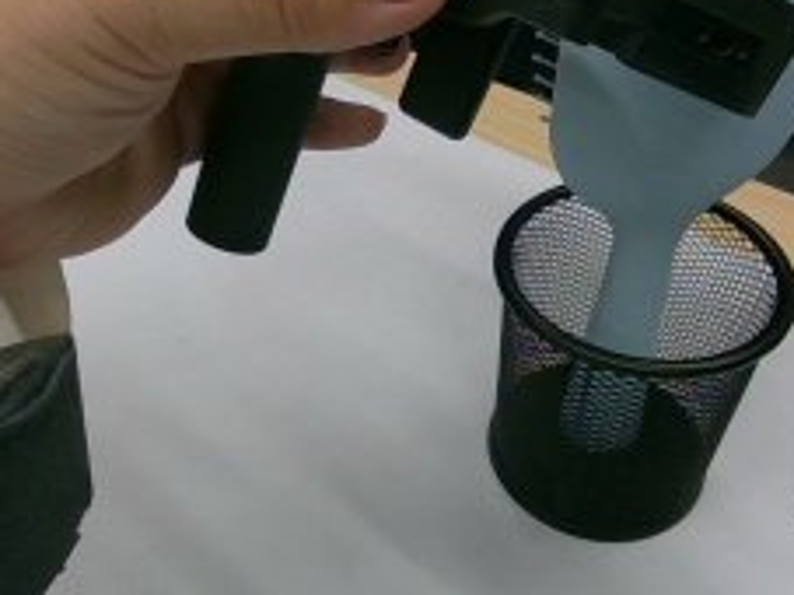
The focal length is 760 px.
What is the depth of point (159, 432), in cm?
31.7
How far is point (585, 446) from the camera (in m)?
0.241
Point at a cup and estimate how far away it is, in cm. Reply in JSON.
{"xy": [606, 418], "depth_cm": 22.8}
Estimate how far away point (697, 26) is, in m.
0.148
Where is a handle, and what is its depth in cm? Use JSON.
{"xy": [271, 89], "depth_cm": 19.8}
